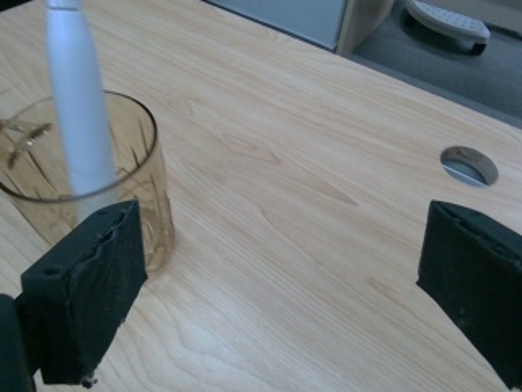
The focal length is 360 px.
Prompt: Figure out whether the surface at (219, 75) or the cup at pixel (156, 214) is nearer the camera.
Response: the cup at pixel (156, 214)

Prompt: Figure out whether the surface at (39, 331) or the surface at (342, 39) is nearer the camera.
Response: the surface at (39, 331)

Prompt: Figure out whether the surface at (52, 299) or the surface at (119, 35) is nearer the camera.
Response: the surface at (52, 299)

